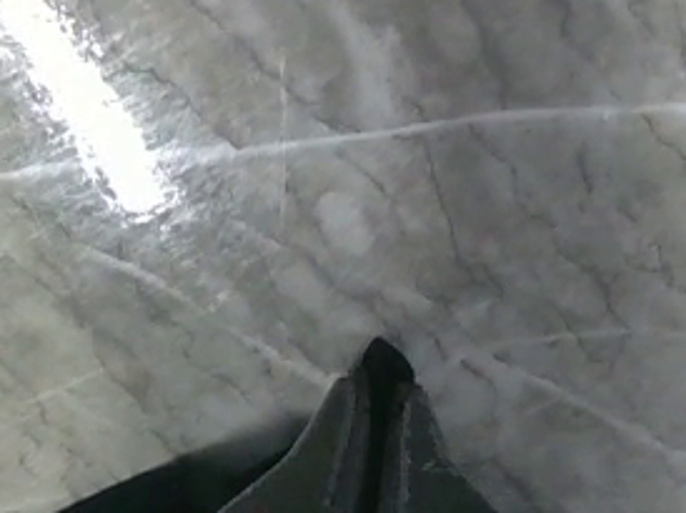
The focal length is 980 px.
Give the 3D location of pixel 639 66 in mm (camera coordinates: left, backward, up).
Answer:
(-41, -133, 26)

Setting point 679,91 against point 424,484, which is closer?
point 424,484

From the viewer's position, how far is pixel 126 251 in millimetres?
148

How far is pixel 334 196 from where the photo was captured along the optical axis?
0.142m

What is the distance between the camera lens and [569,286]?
144 mm

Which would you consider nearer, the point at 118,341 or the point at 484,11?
the point at 484,11

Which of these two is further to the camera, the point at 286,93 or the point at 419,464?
the point at 286,93

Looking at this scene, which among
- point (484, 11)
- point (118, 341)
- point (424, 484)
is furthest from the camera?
point (118, 341)

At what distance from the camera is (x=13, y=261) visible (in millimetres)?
150

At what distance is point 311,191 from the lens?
0.142 meters

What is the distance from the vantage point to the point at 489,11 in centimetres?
13.2

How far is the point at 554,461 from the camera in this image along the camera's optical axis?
0.153 meters

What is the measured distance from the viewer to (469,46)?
0.134 meters

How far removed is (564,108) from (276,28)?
4.1 centimetres

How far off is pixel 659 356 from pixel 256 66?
0.241 feet

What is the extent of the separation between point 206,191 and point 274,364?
0.094ft

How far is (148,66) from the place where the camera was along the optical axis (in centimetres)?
13.9

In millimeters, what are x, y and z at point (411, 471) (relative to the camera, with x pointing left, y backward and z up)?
(-7, -103, -23)

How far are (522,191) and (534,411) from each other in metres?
0.036

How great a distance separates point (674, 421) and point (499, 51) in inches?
2.52

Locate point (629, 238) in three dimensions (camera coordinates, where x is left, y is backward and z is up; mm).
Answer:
(-42, -141, 3)

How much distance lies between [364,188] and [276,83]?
1.9 cm

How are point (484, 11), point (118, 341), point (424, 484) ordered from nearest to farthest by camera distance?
1. point (424, 484)
2. point (484, 11)
3. point (118, 341)
